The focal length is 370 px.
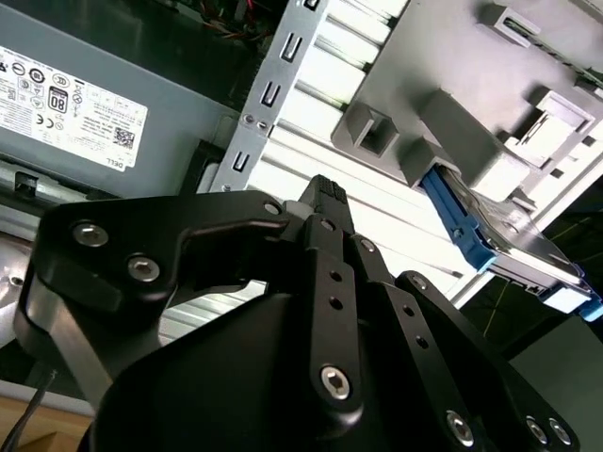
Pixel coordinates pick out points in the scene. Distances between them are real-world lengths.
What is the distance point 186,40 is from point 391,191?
0.798 ft

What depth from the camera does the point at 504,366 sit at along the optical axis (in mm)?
95

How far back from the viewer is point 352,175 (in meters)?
0.388

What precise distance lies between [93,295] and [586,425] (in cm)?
202.5

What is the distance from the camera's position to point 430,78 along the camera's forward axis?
1.072 ft

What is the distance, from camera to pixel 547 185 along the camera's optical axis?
1.295ft

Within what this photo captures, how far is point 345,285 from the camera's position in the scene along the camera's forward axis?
3.68 inches

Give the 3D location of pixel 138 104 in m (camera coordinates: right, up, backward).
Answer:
(-0.082, 0.061, -0.187)

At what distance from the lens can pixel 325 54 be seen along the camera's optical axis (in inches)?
12.61

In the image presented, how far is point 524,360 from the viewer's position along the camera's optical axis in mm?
1808

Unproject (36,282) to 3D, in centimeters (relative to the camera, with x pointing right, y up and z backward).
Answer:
(-5.2, -1.1, -7.2)

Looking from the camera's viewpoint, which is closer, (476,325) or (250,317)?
(250,317)

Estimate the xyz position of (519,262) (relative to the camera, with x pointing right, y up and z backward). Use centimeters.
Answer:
(15.0, -2.6, -25.3)

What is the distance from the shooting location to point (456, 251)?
0.448 meters

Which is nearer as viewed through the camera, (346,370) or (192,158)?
(346,370)

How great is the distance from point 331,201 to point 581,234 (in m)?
1.694

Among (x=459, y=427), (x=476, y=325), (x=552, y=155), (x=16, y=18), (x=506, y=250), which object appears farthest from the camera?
(x=476, y=325)

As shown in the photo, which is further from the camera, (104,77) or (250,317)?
(104,77)

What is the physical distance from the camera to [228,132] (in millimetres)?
195

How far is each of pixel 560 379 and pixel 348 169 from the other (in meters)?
1.820

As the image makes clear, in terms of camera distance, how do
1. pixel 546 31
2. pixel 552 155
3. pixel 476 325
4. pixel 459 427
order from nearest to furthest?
1. pixel 459 427
2. pixel 546 31
3. pixel 552 155
4. pixel 476 325

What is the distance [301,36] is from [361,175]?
0.243 meters

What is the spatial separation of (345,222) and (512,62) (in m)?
0.283
